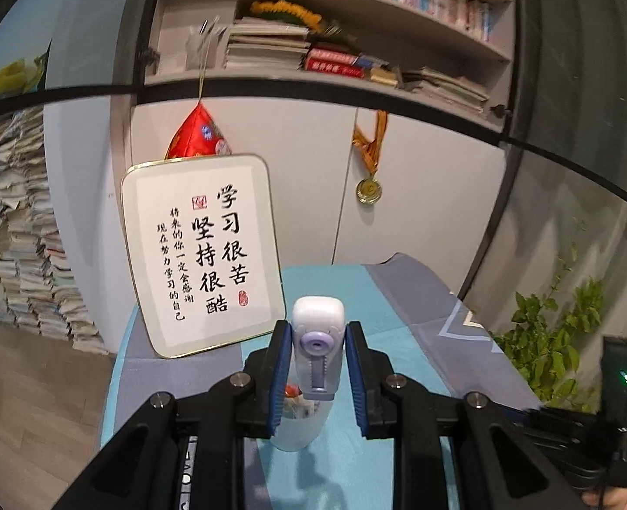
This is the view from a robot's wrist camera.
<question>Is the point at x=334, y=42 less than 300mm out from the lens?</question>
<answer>no</answer>
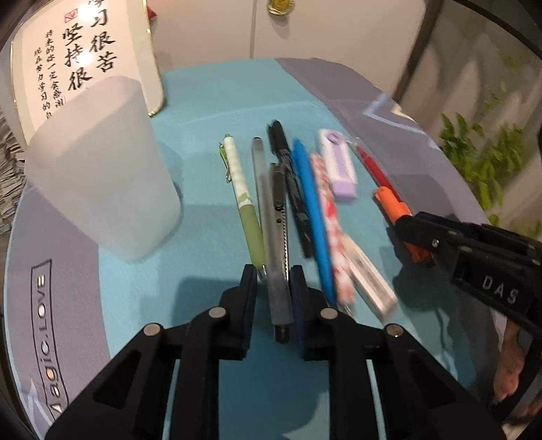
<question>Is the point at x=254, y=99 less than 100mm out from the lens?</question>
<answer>no</answer>
